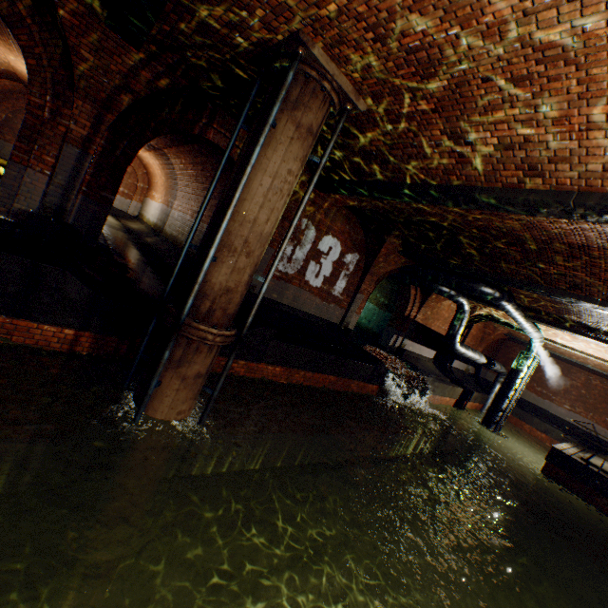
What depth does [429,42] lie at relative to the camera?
3.31m

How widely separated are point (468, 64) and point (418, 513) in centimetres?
1556

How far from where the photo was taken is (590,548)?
1130 cm

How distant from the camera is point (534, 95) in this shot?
10.8 feet

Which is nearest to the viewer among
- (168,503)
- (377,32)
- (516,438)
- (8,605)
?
(377,32)

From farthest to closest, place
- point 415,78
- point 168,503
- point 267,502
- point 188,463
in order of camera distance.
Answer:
point 267,502 → point 188,463 → point 168,503 → point 415,78

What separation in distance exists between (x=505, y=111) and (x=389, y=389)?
1139 cm

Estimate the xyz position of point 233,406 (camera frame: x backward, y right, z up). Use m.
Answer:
(-8.26, -1.92, -2.77)

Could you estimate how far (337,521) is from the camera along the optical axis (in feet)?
33.6

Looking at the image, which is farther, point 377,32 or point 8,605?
point 8,605

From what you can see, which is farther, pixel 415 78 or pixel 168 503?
pixel 168 503

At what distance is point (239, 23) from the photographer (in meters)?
4.13

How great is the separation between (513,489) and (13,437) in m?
25.9

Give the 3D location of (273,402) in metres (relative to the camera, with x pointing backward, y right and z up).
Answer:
(-9.09, -0.92, -2.94)

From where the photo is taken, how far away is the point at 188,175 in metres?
15.1

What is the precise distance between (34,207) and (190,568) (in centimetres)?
843

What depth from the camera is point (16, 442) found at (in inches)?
221

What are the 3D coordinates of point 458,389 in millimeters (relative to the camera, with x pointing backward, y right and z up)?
(-17141, 8704, -4794)

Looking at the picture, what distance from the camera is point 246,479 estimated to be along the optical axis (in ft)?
30.5

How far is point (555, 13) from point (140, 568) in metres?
10.3

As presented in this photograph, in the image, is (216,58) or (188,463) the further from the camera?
(188,463)

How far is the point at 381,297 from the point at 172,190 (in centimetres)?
1407

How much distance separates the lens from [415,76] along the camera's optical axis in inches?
151
